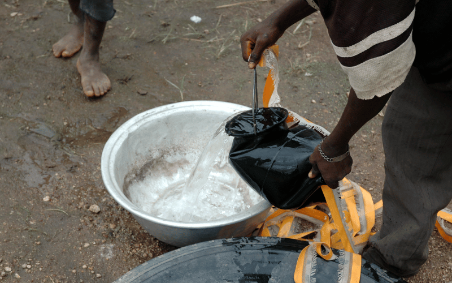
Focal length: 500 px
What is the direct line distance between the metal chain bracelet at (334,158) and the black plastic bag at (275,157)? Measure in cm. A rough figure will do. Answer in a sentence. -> The straight-line distance between the metal chain bracelet at (334,158) and the black plastic bag at (275,157) is 18 centimeters.
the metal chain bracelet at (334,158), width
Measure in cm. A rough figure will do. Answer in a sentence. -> The real width of the metal chain bracelet at (334,158) is roughly 7 centimeters.
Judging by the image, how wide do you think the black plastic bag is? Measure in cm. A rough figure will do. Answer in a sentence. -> The real-world width of the black plastic bag is close to 22 centimeters.
